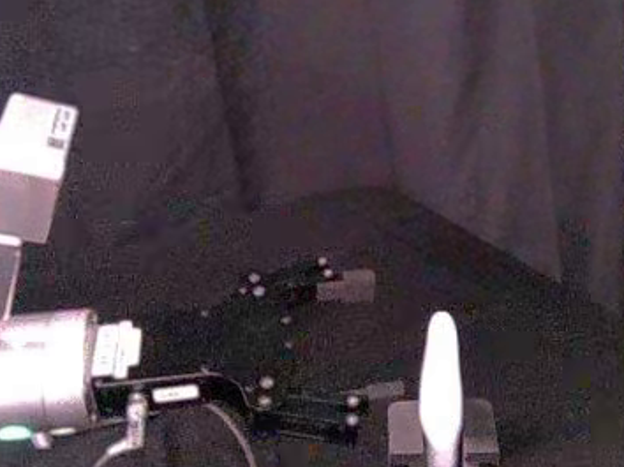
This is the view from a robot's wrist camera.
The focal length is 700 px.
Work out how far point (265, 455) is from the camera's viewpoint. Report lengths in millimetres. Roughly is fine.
475
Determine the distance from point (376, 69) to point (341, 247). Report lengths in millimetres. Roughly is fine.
232
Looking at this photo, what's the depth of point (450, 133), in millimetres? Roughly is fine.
866
